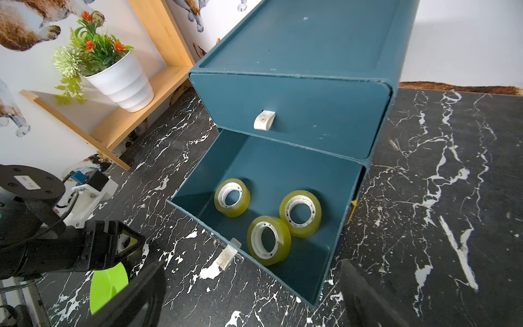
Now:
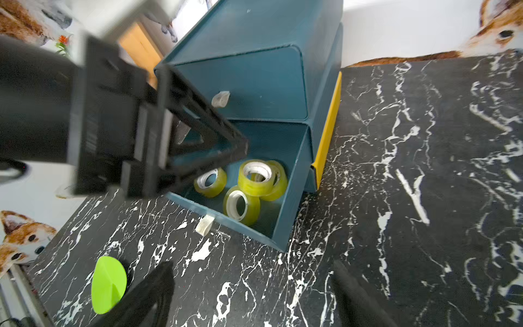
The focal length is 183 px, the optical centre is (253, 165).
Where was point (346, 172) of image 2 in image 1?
[379, 208]
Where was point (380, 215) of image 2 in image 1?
[418, 267]
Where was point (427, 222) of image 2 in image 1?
[475, 288]
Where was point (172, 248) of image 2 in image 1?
[179, 259]
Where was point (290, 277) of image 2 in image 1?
[309, 320]
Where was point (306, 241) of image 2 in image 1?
[330, 281]
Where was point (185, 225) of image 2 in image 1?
[194, 235]
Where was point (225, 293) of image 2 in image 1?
[234, 323]
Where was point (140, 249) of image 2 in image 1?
[144, 253]
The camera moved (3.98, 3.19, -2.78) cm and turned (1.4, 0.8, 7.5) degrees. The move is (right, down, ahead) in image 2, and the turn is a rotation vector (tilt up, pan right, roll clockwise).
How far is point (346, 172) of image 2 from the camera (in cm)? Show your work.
Match in image 1: (379, 208)
Lens distortion: small
With the camera's turn undone = (379, 208) rotated by (-1.4, -0.8, -7.5) degrees = (381, 196)
Disparity in x = 381 - 346 = 35 px
Pixels from centre = 381 - 253 = 128 px
Depth = (focal length × move right - pixels from centre × move ahead) / disparity = (183 × 3.98 - 128 × (-2.78)) / 35 = (728.34 - (-355.84)) / 35 = 1084.18 / 35 = 31.0 cm
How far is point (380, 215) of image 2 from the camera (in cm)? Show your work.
Match in image 1: (418, 267)
Lens distortion: small, but non-square pixels can throw off triangulation
Depth ≈ 25.7 cm
